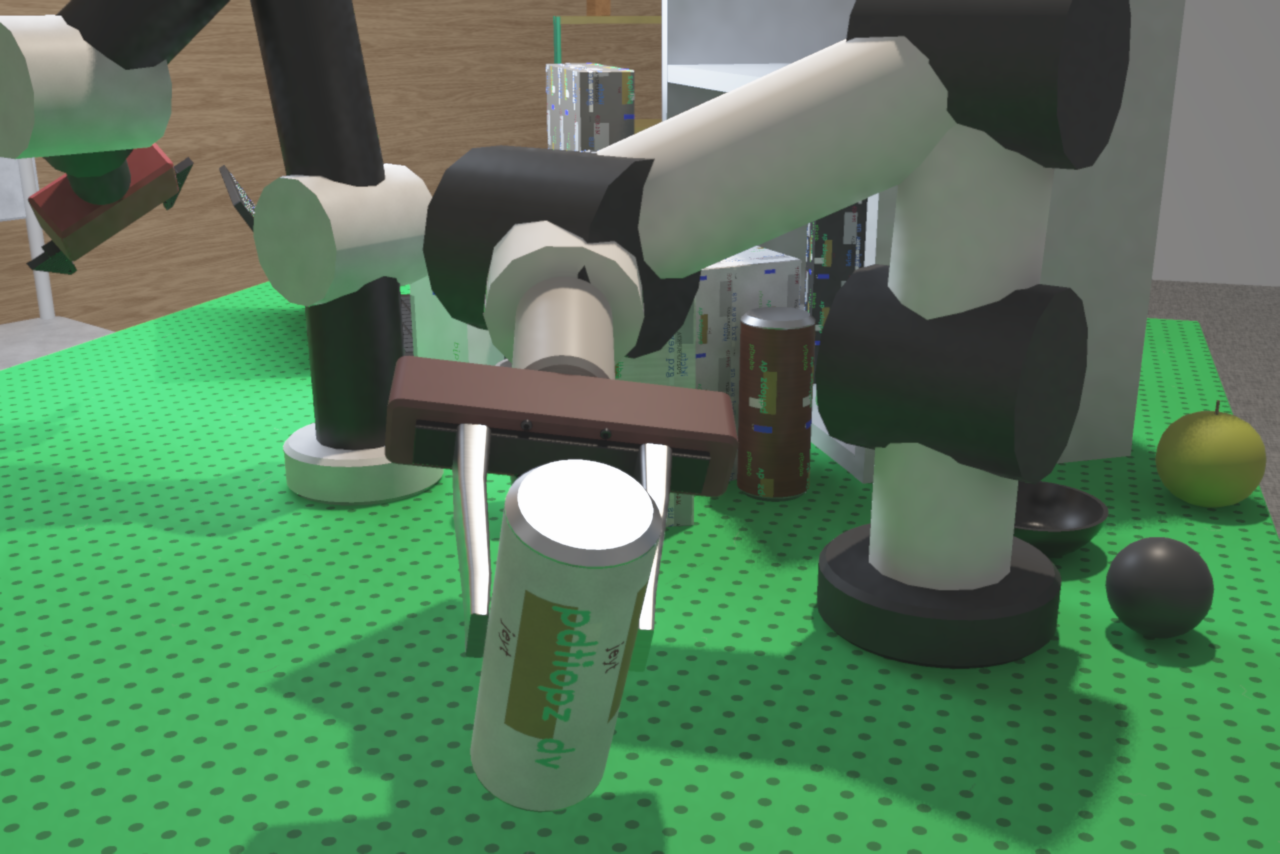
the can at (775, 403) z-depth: 90.3 centimetres
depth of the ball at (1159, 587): 69.8 centimetres
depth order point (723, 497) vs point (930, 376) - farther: point (723, 497)
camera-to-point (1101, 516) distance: 82.9 centimetres
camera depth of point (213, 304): 156.7 centimetres
